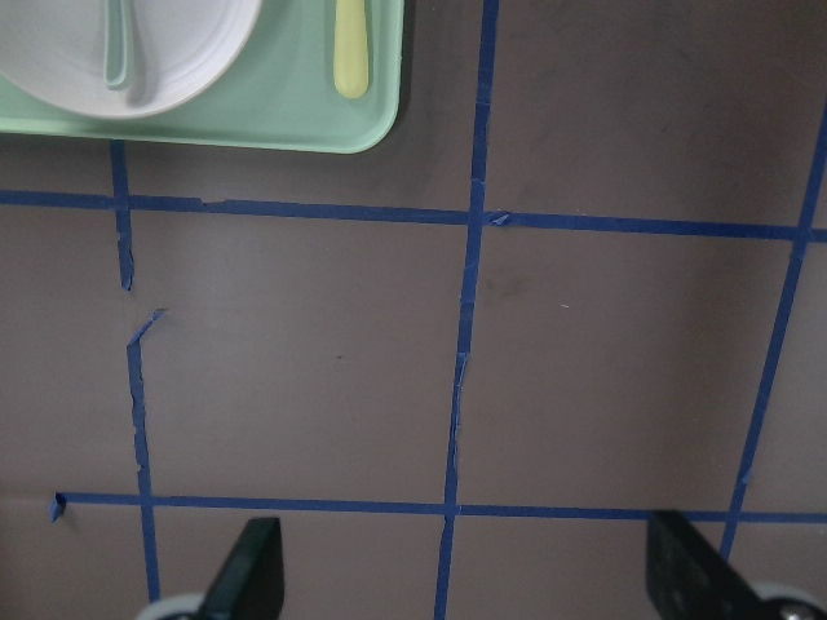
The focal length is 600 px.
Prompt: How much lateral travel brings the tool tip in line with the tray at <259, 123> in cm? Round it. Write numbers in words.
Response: Twelve centimetres to the left.

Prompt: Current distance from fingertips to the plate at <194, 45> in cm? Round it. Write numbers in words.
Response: Thirty-five centimetres.

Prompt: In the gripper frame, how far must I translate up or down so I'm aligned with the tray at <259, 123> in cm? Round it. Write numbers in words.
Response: Sixteen centimetres up.

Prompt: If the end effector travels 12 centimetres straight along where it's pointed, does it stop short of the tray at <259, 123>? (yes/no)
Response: Yes.

